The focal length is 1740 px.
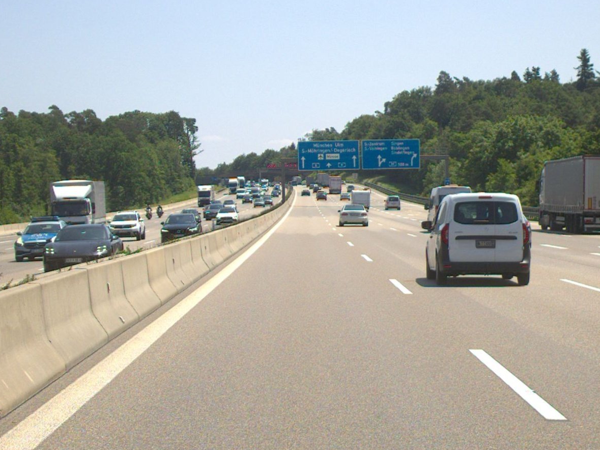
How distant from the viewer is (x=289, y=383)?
14994mm

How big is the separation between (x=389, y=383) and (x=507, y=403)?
67.1 inches

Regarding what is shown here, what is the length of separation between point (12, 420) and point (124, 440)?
51.9 inches

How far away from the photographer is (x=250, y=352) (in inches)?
713

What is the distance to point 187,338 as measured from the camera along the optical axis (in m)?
19.6

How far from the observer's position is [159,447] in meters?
11.1

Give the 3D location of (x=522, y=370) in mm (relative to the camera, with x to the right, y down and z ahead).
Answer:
(2072, 1346, 16189)

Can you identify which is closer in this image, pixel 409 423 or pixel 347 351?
pixel 409 423

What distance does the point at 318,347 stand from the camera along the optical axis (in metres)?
18.5

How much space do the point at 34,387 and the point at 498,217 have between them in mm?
19478

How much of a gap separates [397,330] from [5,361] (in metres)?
8.72

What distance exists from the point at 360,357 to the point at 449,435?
18.9 feet

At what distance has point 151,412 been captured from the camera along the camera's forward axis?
12876 mm

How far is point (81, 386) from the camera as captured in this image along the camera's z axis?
48.1ft

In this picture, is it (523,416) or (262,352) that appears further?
(262,352)

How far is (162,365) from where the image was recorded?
16.5m

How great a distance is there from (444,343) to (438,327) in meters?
2.58

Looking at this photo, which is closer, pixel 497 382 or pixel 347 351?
pixel 497 382

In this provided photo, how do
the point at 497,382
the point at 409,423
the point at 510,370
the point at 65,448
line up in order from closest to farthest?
the point at 65,448 → the point at 409,423 → the point at 497,382 → the point at 510,370

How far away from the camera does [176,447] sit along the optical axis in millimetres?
11087

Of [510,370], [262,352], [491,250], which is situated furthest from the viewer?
[491,250]

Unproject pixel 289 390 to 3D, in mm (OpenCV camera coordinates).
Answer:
(-85, 1360, 14464)

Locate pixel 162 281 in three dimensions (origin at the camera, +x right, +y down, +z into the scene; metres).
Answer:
(-2.05, 0.83, 26.02)
